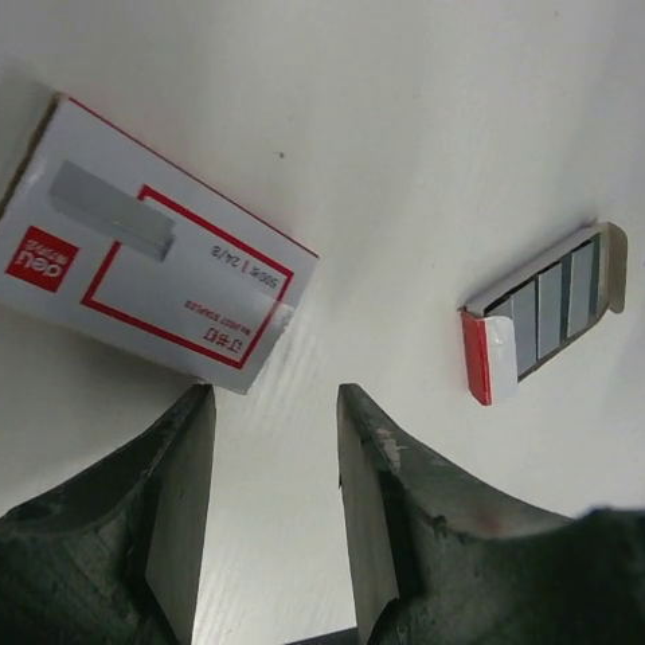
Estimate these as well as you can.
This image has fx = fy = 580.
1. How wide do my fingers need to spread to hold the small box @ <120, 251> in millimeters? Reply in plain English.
The small box @ <120, 251> has a width of 39 mm.
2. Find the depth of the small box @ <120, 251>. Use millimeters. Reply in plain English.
The distance between the lens and the small box @ <120, 251> is 115 mm.
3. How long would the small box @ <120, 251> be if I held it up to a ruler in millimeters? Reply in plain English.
The longest visible dimension of the small box @ <120, 251> is 68 mm.
